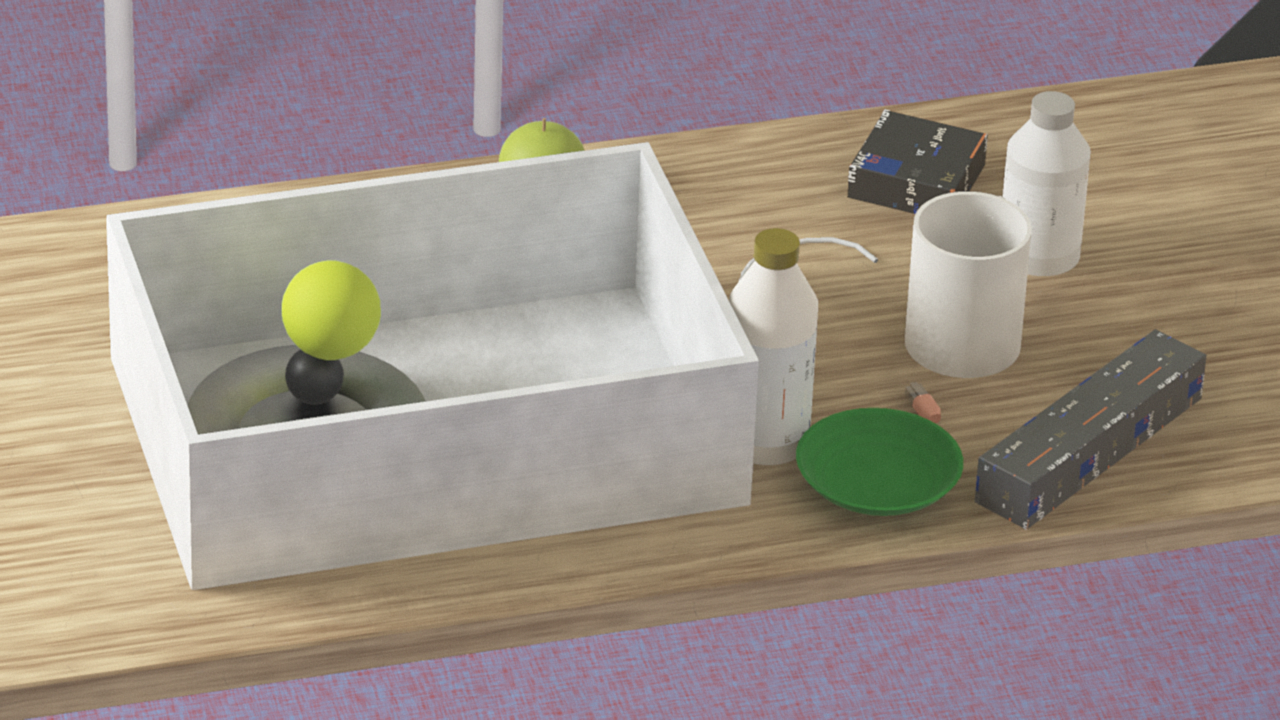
Operator: how far away is the box at x=1089, y=429 from the camera in this shot
Answer in meters. Tell me briefly.
Robot: It's 3.59 metres away.
Operator: how far away is the ball at x=331, y=310 from the camera in this shot
Answer in meters. Tell me briefly.
Robot: It's 3.57 metres away.
Operator: how far away is point x=405, y=413 from the camera in this shot
Answer in meters. Tell me briefly.
Robot: It's 3.45 metres away.
Operator: how far away is the plug at x=923, y=402 from the camera in this shot
Answer in meters. Tell me briefly.
Robot: It's 3.65 metres away.
Operator: how far away is point x=466, y=134 from the camera in this shot
Answer in meters. Tell me briefly.
Robot: It's 5.56 metres away.
Operator: how far away is point x=839, y=384 from the camera in this shot
Answer in meters. Tell me briefly.
Robot: It's 3.69 metres away.
Operator: Which is further off, point x=975, y=275 or point x=957, y=600? Tell me briefly.
Robot: The more distant is point x=957, y=600.
Operator: i need the depth for point x=929, y=469
Answer in meters. Tell me briefly.
Robot: It's 3.60 metres away.
